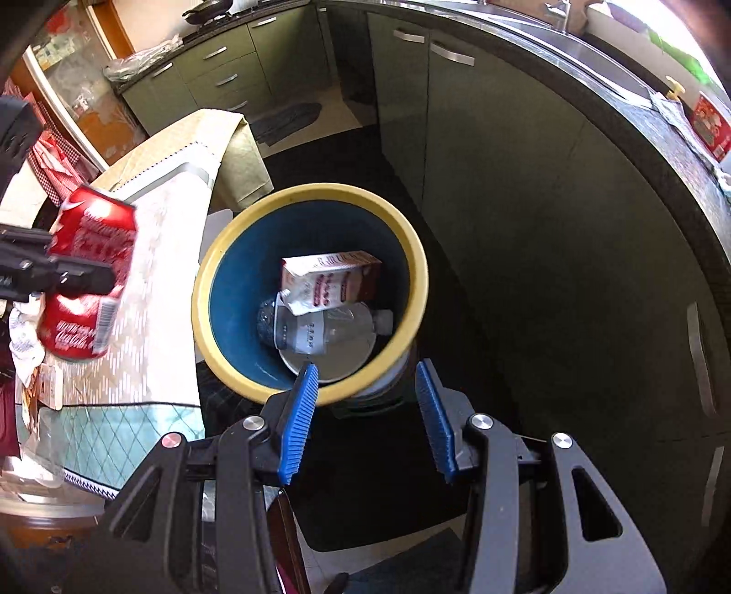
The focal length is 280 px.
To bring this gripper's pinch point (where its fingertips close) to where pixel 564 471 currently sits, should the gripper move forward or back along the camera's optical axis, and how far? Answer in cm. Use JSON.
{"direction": "back", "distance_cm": 8.1}

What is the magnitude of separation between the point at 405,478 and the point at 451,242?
725 mm

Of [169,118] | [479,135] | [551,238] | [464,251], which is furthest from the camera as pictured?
[169,118]

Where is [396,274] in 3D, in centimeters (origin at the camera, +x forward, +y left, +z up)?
(29.0, -3.5, 2.8)

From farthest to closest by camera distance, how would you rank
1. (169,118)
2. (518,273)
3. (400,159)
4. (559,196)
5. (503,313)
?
(169,118) → (400,159) → (503,313) → (518,273) → (559,196)

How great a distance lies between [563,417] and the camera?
45.0 cm

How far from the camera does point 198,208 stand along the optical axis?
0.930 feet

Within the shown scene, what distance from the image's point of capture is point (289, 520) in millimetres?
359

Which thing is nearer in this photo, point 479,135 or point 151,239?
point 151,239

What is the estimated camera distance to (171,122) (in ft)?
4.08

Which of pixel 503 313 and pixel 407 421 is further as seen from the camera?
pixel 407 421

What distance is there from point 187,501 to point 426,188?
92.1 cm

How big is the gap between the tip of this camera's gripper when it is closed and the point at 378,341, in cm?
23.2

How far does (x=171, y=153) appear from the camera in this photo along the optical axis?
30.9 cm

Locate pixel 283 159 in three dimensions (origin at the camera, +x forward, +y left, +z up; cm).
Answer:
(131.1, 41.8, 74.9)

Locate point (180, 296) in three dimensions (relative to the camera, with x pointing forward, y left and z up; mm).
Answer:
(228, 175, 5)

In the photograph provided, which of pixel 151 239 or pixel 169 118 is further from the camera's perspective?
pixel 169 118

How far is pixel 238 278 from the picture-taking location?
0.31 metres

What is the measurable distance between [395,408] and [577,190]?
719 millimetres

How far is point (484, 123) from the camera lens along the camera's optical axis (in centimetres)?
40.0

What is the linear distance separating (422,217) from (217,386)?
851mm

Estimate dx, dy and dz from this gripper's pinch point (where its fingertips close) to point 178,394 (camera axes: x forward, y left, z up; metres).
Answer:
(0.060, 0.155, -0.041)

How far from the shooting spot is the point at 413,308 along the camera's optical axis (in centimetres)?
22.5

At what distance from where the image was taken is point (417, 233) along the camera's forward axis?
3.151 feet

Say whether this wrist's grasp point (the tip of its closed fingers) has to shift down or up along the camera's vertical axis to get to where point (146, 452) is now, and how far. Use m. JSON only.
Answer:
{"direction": "down", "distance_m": 0.086}

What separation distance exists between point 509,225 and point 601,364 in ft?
1.01

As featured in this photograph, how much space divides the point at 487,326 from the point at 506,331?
4.56 inches
